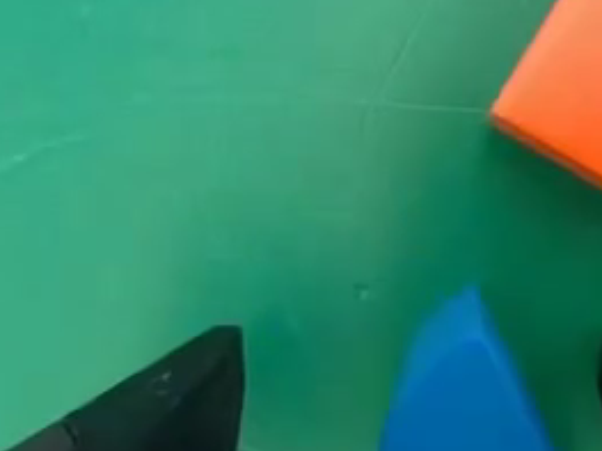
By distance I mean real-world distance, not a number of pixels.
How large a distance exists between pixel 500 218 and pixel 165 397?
52 mm

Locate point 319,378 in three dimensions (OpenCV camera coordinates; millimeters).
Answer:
(3, 23, 111)

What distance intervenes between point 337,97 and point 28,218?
52 mm

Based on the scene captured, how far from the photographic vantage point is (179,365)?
91 millimetres

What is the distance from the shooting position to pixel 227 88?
0.110 metres

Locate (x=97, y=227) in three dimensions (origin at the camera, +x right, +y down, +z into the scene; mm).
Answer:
(-31, 0, 116)

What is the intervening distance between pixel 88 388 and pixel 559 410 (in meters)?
0.072

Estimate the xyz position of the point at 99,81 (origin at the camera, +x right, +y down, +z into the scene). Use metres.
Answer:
(-0.030, -0.021, 0.114)

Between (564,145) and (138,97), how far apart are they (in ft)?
0.207

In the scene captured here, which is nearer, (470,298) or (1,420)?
(470,298)

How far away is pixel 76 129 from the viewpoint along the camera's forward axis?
4.54 inches

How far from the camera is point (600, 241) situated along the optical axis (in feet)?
0.329

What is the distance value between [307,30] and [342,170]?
0.067ft

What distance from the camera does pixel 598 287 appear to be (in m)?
0.101

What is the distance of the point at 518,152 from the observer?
10.2 cm

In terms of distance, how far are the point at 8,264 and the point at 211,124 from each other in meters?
0.040

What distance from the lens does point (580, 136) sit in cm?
8.0

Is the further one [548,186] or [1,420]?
[1,420]

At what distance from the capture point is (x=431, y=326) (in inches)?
3.93

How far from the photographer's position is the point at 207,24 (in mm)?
109
